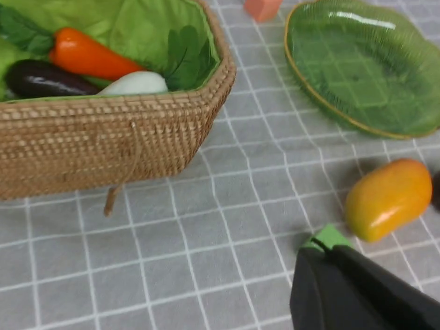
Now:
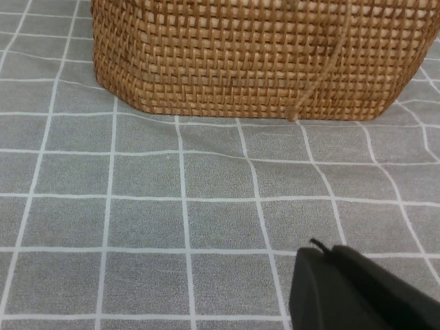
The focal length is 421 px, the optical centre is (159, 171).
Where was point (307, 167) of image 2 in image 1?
[127, 232]
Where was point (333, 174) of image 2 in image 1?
[144, 237]
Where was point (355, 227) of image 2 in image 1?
[155, 280]
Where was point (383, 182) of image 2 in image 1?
[177, 237]
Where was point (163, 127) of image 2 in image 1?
[15, 215]
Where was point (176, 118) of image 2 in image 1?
[25, 200]
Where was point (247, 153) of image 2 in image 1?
[83, 227]
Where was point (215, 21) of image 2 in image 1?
[40, 152]
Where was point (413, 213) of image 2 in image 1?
[195, 259]
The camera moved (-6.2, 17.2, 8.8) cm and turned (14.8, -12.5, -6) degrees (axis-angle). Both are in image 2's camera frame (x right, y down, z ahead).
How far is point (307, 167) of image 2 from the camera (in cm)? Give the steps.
Same point in image 1: (127, 232)
Lens distortion: small
Without the rotation = (127, 232) rotated by (-14.8, 12.5, 6) degrees = (208, 352)
Parallax in y = 352 - 167 = 185 px
Pixels from centre = 352 - 171 = 181 px
Depth = (focal length * move down - pixels from centre * move ahead) / parallax = (421 * 17.2 - 181 * 8.8) / 185 = (7241.2 - 1592.8) / 185 = 5648.4 / 185 = 30.5 cm
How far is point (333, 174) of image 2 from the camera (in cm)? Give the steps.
Same point in image 1: (144, 237)
Lens distortion: small
Without the rotation = (144, 237) rotated by (-14.8, 12.5, 6) degrees = (226, 361)
Parallax in y = 361 - 174 = 187 px
Pixels from centre = 361 - 171 = 190 px
Depth = (focal length * move down - pixels from centre * move ahead) / parallax = (421 * 17.2 - 190 * 8.8) / 187 = (7241.2 - 1672) / 187 = 5569.2 / 187 = 29.8 cm
